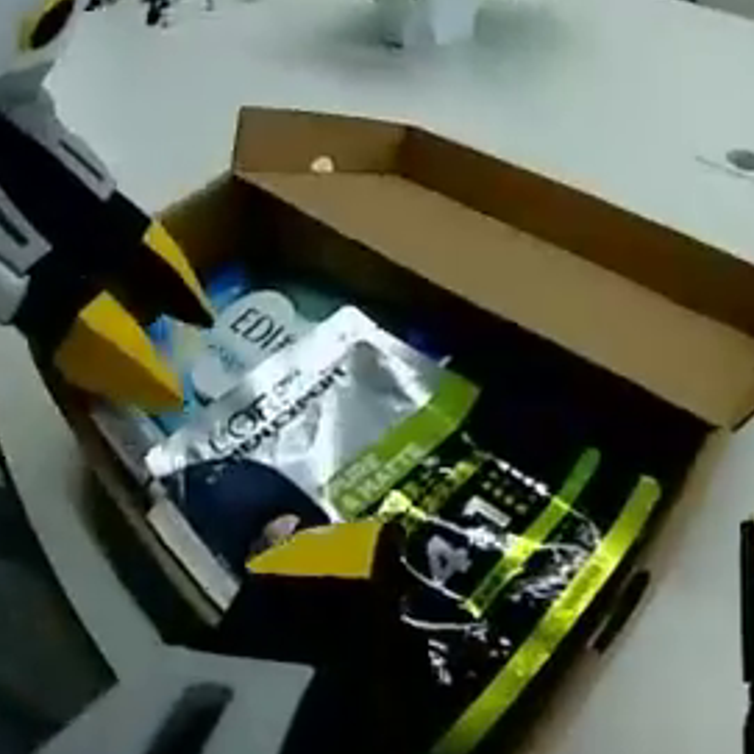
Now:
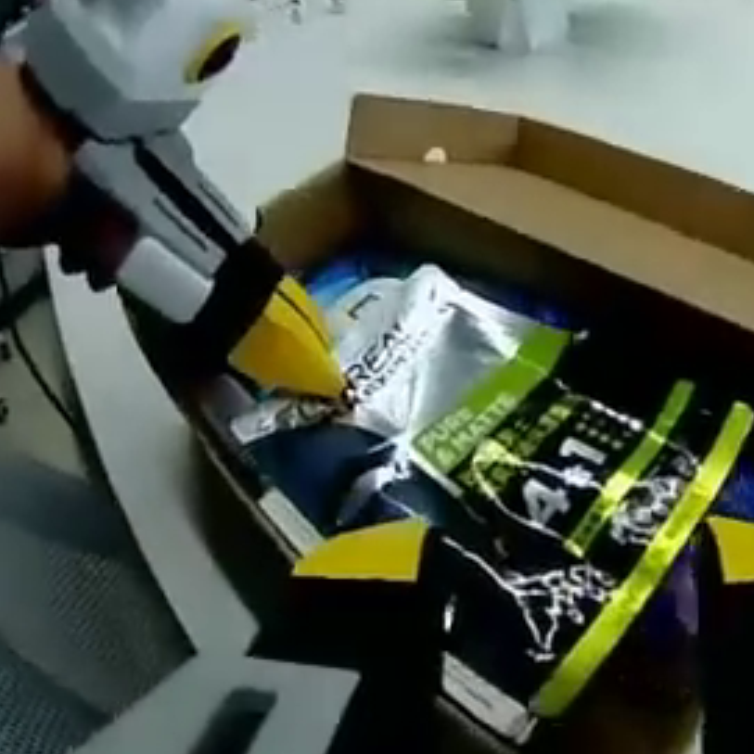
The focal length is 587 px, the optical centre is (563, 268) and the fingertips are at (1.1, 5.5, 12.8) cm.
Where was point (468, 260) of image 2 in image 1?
[357, 282]
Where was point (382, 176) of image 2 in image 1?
[263, 191]
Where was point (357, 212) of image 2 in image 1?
[243, 225]
